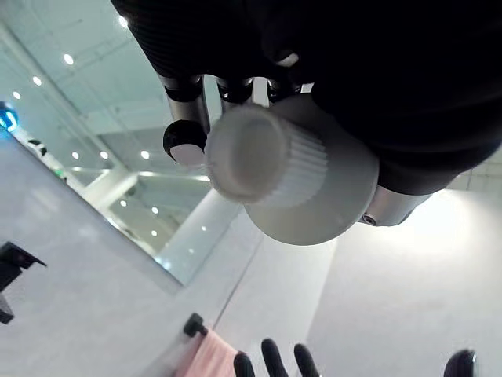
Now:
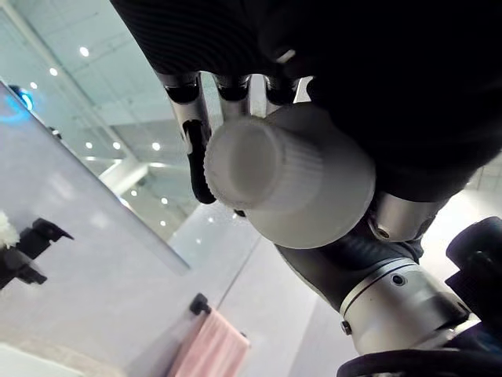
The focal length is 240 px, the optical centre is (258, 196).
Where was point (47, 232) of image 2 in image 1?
[16, 259]
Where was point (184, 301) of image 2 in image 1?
[178, 323]
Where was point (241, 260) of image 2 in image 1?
[239, 273]
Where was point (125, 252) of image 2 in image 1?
[110, 273]
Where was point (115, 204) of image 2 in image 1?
[98, 220]
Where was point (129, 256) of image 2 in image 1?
[114, 277]
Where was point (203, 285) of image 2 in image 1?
[198, 303]
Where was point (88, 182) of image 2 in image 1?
[66, 197]
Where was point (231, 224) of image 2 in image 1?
[227, 235]
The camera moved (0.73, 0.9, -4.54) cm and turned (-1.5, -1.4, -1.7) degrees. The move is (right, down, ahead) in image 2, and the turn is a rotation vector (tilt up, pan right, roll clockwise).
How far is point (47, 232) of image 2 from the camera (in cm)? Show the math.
Match in image 1: (16, 259)
Lens distortion: small
Without the rotation = (16, 259) rotated by (1.5, 1.4, 1.7) degrees = (27, 244)
Parallax in x = 27 - 47 = -20 px
Pixels from centre = 27 - 258 = -231 px
Depth = (focal length * move right - pixels from centre * move ahead) / parallax = (240 * 0.73 - (-231) * (-4.54)) / (-20) = (175.2 - 1048.74) / (-20) = -873.54 / (-20) = 43.7 cm
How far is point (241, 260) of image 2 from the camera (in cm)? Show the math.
Match in image 1: (239, 273)
Lens distortion: small
Without the rotation = (239, 273) rotated by (1.5, 1.4, 1.7) degrees = (243, 265)
Parallax in y = 265 - 260 = 5 px, too small to triangulate
Depth by eye ≈ 102.0 cm
